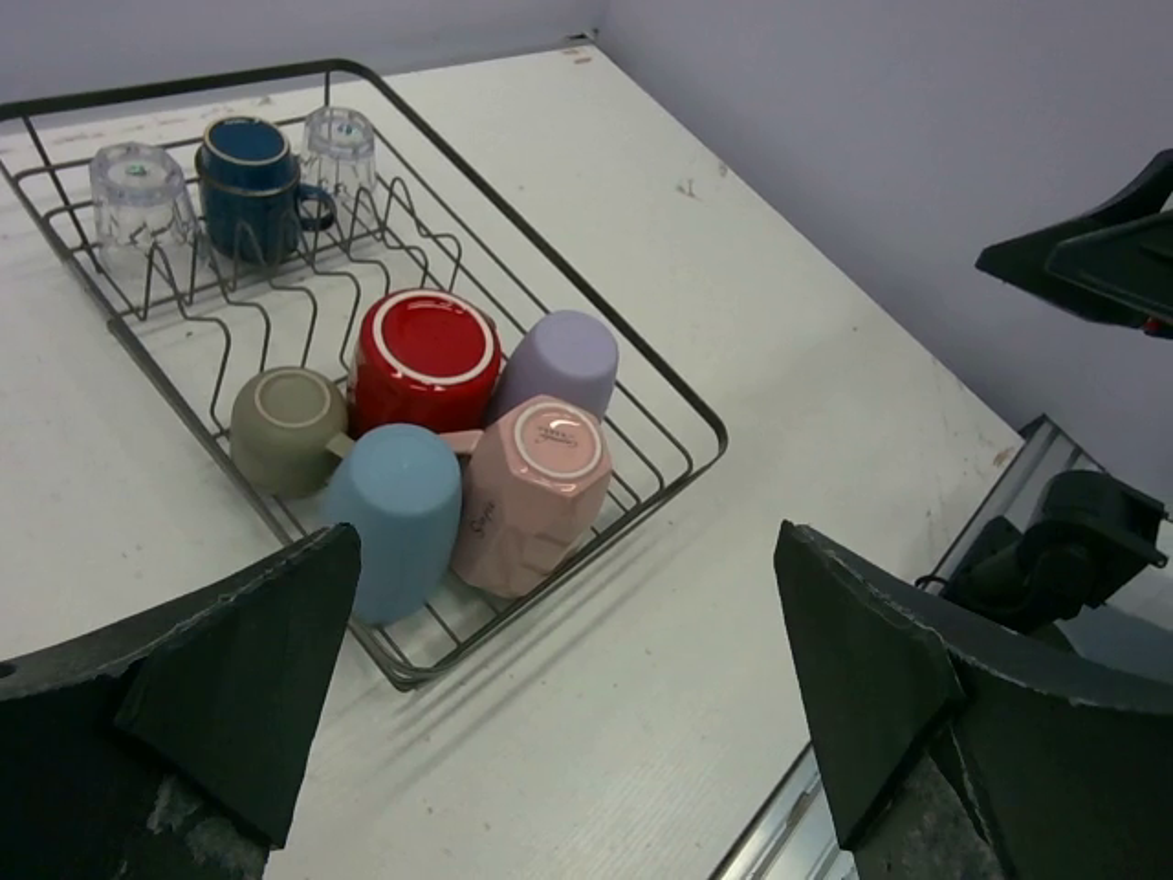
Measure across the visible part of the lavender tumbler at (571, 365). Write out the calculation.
True span ≈ 6.6 cm
Endpoints: (507, 367), (617, 365)
Span in pixels = √((617 - 507)² + (367 - 365)²) = 110 px
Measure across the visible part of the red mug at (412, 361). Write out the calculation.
True span ≈ 8.4 cm
Endpoints: (352, 365), (501, 357)
Span in pixels = √((501 - 352)² + (365 - 357)²) = 149 px
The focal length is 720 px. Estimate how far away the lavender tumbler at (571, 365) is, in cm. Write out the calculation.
Depth = focal length × true span / span in pixels = 720 × 6.6 / 110 = 43.2 cm
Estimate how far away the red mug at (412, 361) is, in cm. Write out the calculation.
Depth = focal length × true span / span in pixels = 720 × 8.4 / 149 = 40.6 cm
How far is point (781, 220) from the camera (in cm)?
83.0
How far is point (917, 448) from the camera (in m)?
0.687
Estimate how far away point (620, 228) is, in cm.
71.2
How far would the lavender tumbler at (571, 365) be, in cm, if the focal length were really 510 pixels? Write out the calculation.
Depth = focal length × true span / span in pixels = 510 × 6.6 / 110 = 30.6 cm
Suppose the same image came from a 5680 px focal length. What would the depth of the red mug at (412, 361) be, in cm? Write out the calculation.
Depth = focal length × true span / span in pixels = 5680 × 8.4 / 149 = 320.2 cm
